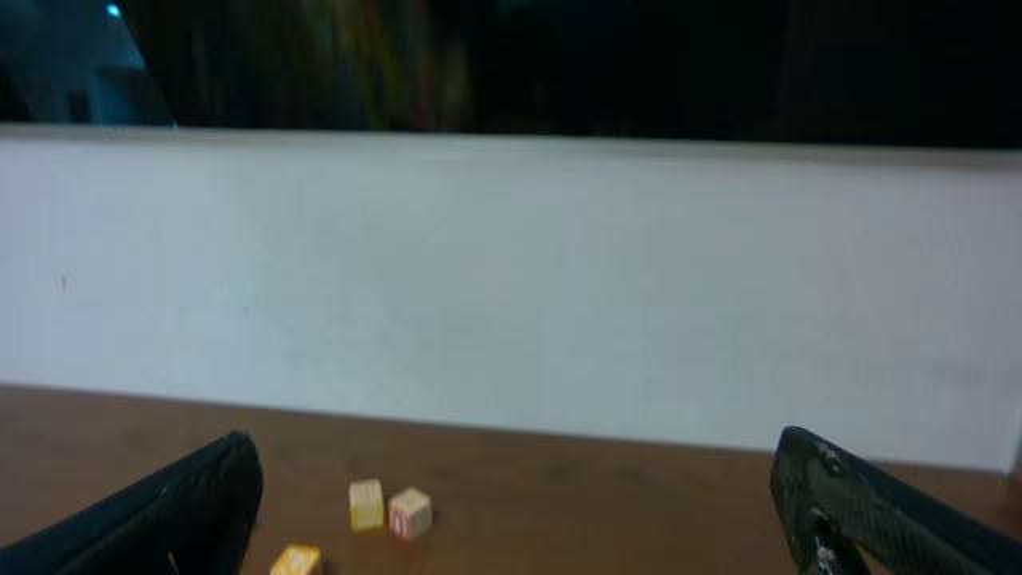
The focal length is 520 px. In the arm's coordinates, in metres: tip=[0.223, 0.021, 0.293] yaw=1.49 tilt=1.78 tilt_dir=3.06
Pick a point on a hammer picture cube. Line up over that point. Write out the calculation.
Hammer picture cube: pixel (409, 503)
Spot straight below the gripper: below the image
Offset right in the image ~ -0.095 m
Offset up in the image ~ 0.353 m
Image right, in the arm's axes = (cos(yaw), sin(yaw)) = (cos(1.49), sin(1.49)) = (0.081, 0.997)
Image up, in the arm's axes = (-sin(yaw), cos(yaw)) = (-0.997, 0.081)
Move = offset right * image right + offset up * image up = -0.095 * (0.081, 0.997) + 0.353 * (-0.997, 0.081) = (-0.360, -0.066) m
Target = tip + move = (0.223, 0.021) + (-0.360, -0.066) = (-0.137, -0.045) m
Length of the move = sqrt((-0.360)**2 + (-0.066)**2) = 0.366 m
Lined up before the move (within 0.02 m)? 0.366 >= 0.02, so no
